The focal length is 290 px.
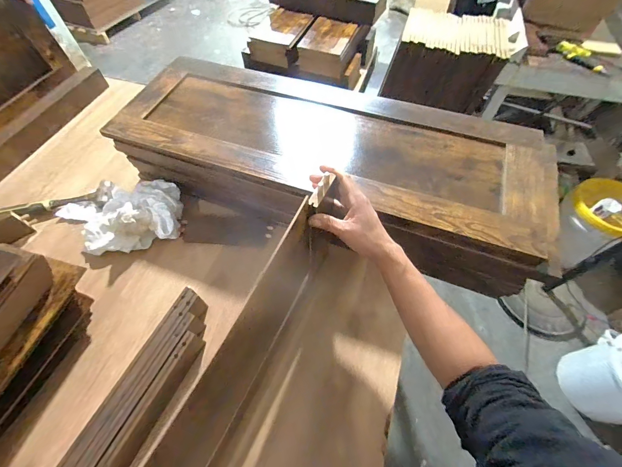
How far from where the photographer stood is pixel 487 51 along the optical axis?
1084 millimetres

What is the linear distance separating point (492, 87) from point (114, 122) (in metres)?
1.36

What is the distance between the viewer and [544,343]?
4.227 ft

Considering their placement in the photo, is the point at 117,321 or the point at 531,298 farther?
the point at 531,298

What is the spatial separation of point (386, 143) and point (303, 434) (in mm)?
517

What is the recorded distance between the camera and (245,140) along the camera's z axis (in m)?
0.58

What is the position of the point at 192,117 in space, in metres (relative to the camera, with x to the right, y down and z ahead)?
(-0.253, -0.246, 0.617)

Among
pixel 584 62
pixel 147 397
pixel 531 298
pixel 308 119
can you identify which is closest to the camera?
pixel 147 397

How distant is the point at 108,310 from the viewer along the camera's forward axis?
54.7cm

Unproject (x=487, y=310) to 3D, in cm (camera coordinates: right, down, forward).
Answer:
(85.1, 37.3, 140.0)

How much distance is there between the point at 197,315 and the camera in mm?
540

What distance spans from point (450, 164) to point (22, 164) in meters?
1.00

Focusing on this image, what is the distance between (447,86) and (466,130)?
77.4 centimetres

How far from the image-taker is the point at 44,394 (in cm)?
47.8

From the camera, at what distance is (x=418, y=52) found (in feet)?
3.82

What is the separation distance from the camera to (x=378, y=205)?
482 millimetres

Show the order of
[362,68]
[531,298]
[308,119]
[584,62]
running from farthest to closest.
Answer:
[362,68]
[531,298]
[584,62]
[308,119]

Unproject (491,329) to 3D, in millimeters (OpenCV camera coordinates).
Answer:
(856, 455, 1376)

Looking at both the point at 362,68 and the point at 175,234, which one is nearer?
the point at 175,234

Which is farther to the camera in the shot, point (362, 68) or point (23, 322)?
point (362, 68)

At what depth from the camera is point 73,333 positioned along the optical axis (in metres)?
0.51

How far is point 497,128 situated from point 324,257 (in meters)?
0.42

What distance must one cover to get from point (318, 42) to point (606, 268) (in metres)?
2.02
